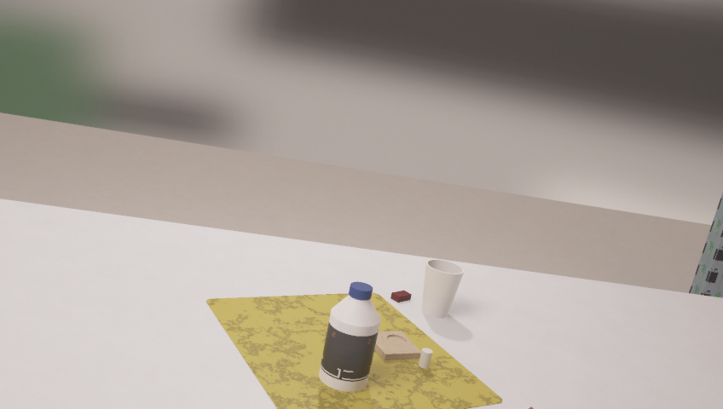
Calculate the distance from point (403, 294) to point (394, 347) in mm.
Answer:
Around 218 mm.
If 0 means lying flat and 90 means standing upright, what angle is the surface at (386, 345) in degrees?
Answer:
Around 2 degrees.
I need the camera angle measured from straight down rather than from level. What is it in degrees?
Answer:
Around 75 degrees.
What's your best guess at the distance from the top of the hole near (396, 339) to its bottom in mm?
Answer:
Around 3 mm.
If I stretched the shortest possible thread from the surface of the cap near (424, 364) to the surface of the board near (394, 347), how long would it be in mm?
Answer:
Around 12 mm.
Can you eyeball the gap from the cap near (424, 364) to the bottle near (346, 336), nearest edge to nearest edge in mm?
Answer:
Around 98 mm.
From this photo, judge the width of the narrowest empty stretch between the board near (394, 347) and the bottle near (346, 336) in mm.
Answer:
Around 59 mm.
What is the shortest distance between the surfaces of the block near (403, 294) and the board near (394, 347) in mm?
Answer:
Around 139 mm.
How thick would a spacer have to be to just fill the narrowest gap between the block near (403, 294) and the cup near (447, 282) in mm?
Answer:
Around 30 mm.
